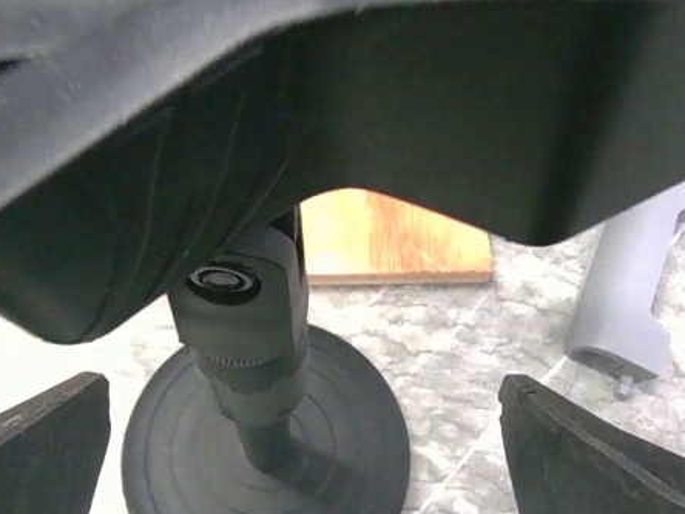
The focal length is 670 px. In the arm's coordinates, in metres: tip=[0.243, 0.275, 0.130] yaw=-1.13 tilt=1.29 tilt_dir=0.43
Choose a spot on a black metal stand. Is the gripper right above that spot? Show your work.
Black metal stand: at (267, 442)
Going straight down, the gripper lands at: (301, 388)
Error right in the picture ≈ -0.012 m
Error up in the picture ≈ 0.002 m
Picture right, in the arm's axes = (cos(yaw), sin(yaw)) = (cos(-1.13), sin(-1.13)) = (0.427, -0.904)
Picture up, in the arm's axes = (-sin(yaw), cos(yaw)) = (0.904, 0.427)
Move = error right · picture right + error up · picture up = -0.012 · (0.427, -0.904) + 0.002 · (0.904, 0.427) = (-0.003, 0.012) m
Goal = tip + move = (0.243, 0.275) + (-0.003, 0.012) = (0.240, 0.287) m
Length of the move = √((-0.003)² + 0.012²) = 0.012 m
Lined up (within 0.02 m)? 0.012 < 0.02, so yes
